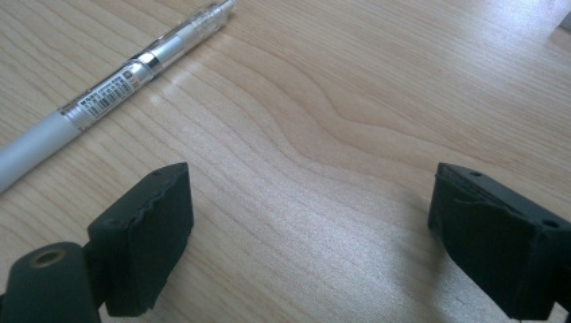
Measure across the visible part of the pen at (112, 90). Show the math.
Real span ≈ 1.0 cm
Edge pixels: (104, 80), (120, 101)
Span in pixels = √((120 − 104)² + (101 − 80)²) = 26 px
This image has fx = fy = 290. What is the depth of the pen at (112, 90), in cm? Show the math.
Distance from the camera = focal length × real span / span in pixels = 290 × 1.0 / 26 = 11.2 cm
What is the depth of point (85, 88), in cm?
13.2
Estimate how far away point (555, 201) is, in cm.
10.5
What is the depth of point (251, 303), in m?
0.09
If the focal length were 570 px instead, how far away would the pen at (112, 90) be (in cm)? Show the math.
Distance from the camera = focal length × real span / span in pixels = 570 × 1.0 / 26 = 21.9 cm
